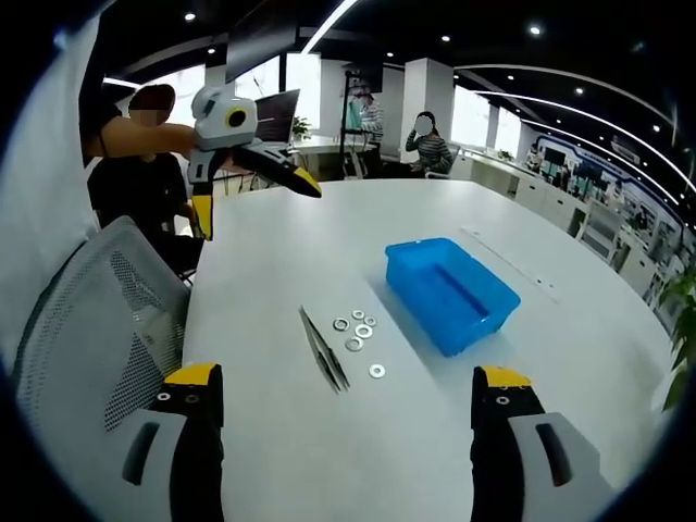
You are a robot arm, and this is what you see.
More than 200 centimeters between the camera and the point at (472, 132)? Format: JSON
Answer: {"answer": true}
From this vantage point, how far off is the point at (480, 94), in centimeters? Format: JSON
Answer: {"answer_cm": 380.7}
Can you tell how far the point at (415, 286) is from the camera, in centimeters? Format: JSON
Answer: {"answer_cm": 26.6}
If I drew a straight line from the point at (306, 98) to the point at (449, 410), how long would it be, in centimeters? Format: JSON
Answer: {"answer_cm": 461.7}
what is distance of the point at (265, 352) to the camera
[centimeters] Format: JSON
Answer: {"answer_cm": 22.5}
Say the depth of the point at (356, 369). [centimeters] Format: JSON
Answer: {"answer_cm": 21.7}
